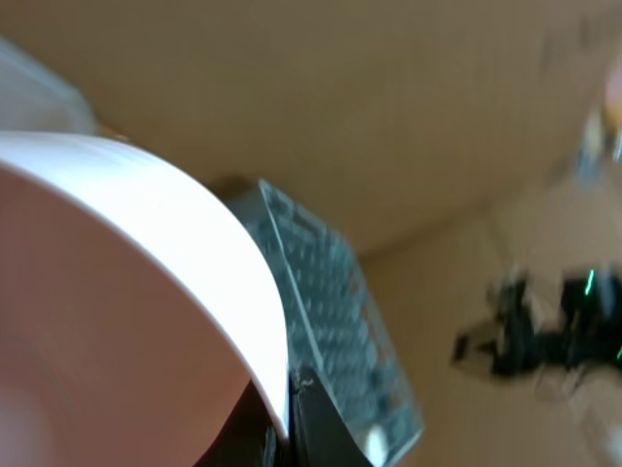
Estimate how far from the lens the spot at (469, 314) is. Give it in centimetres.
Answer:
118.4
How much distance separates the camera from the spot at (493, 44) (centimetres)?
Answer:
64.6
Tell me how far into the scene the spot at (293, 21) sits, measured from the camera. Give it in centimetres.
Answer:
50.6
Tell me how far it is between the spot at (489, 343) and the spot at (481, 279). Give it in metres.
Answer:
0.677
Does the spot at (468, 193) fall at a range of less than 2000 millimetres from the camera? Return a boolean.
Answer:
True
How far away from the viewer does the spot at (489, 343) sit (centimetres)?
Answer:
56.3
